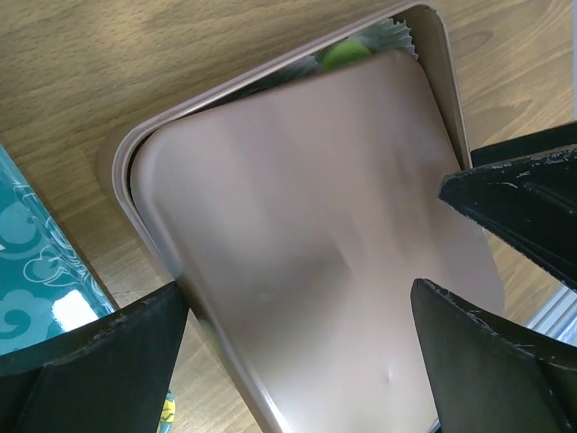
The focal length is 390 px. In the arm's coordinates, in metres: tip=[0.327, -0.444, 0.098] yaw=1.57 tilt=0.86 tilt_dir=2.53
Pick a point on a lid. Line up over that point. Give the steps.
Lid: pixel (289, 207)
Spot straight below the gripper: (285, 283)
Error right in the picture ~ 0.006 m
Error up in the picture ~ 0.029 m
Picture right, in the arm's axes = (cos(yaw), sin(yaw)) = (cos(1.57), sin(1.57)) = (0.001, 1.000)
Picture up, in the arm's axes = (-sin(yaw), cos(yaw)) = (-1.000, 0.001)
Move = error right * picture right + error up * picture up = 0.006 * (0.001, 1.000) + 0.029 * (-1.000, 0.001) = (-0.029, 0.006) m
New position = tip + move = (0.327, -0.444) + (-0.029, 0.006) = (0.298, -0.438) m
Length of the move = sqrt((-0.029)**2 + 0.006**2) = 0.030 m
Lined up before moving (within 0.02 m)? 0.030 >= 0.02, so no
